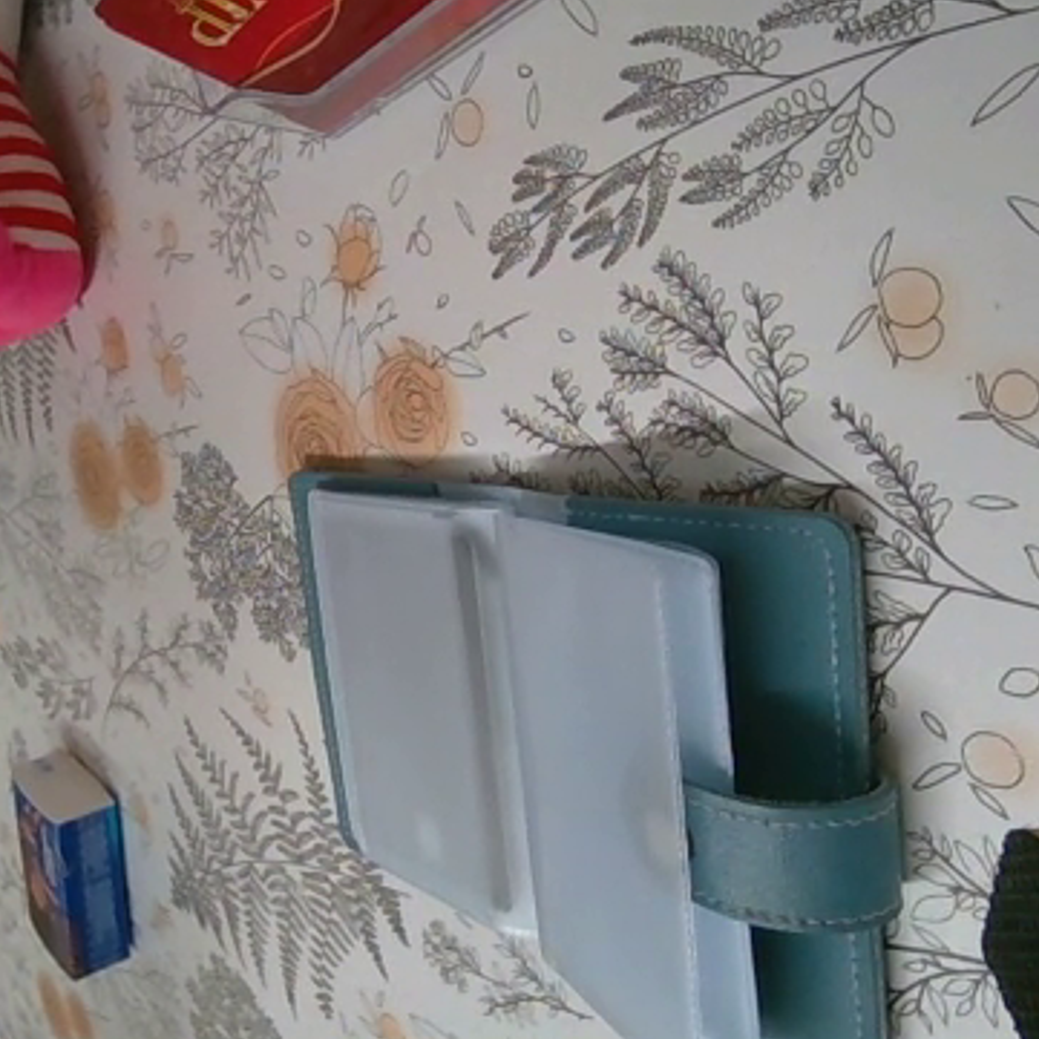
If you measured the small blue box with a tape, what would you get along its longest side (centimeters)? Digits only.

9.0

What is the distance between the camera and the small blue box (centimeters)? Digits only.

43.7

